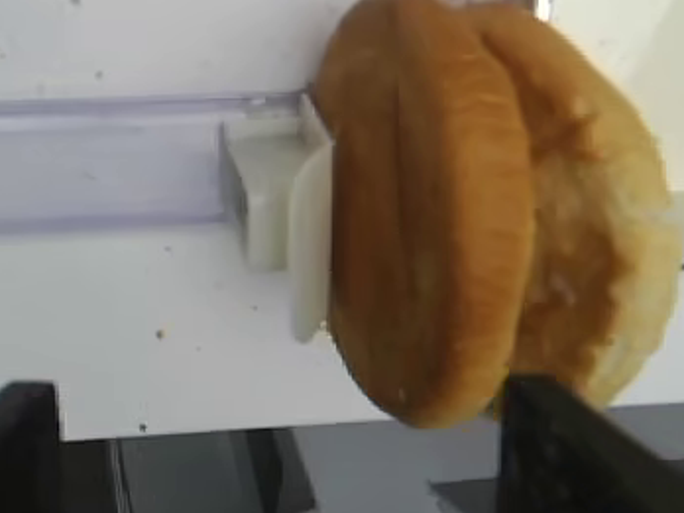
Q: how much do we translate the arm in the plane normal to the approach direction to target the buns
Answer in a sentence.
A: 3.4 centimetres right and 1.7 centimetres up should do it.
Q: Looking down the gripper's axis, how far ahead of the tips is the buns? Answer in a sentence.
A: It's 4.2 centimetres.
